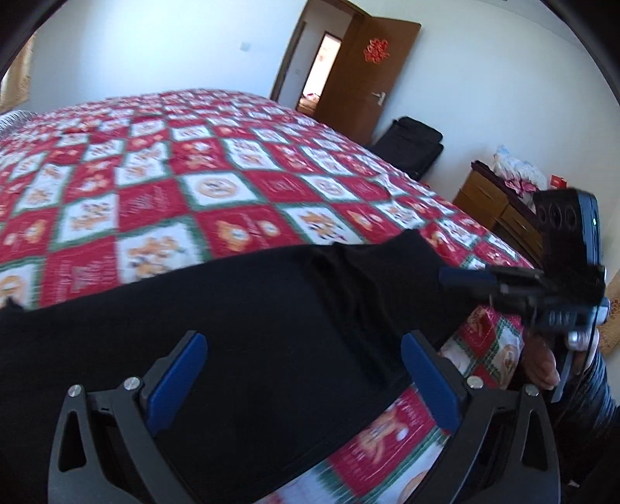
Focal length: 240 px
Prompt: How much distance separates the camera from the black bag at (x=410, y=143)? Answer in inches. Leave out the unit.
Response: 71.2

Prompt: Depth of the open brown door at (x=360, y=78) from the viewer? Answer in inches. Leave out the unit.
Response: 76.9

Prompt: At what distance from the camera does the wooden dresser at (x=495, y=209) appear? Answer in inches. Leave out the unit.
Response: 41.6

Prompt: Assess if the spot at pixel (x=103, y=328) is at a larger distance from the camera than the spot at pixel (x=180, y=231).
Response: No

